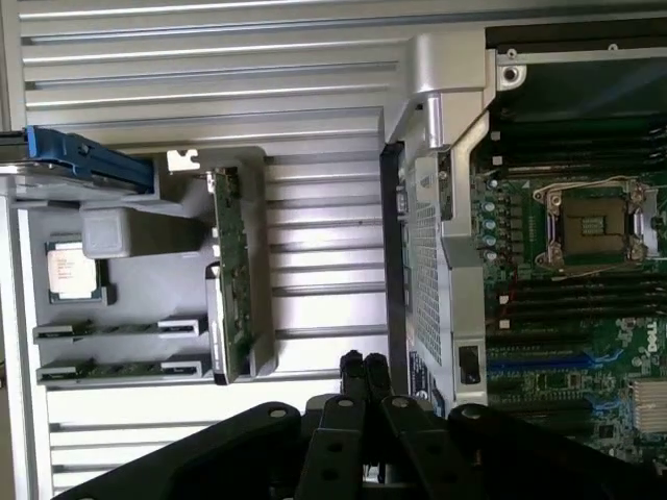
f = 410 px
How far is pixel (193, 279) from where the picture was taken?
Answer:
36.6 cm
Which is closer: pixel (624, 290), pixel (478, 295)?
Answer:
Pixel (478, 295)
Give me the range from the camera to pixel (150, 35).
Answer:
37.1 cm
How far are pixel (204, 190) and pixel (150, 35) from each other?
Answer:
15.3 cm
Pixel (23, 59) — depth?
Answer:
37.4 cm
I need to know: is pixel (28, 463) over 22 cm from the camera?
Answer:
Yes
What's the depth to pixel (204, 190)?
Answer:
36.3 cm
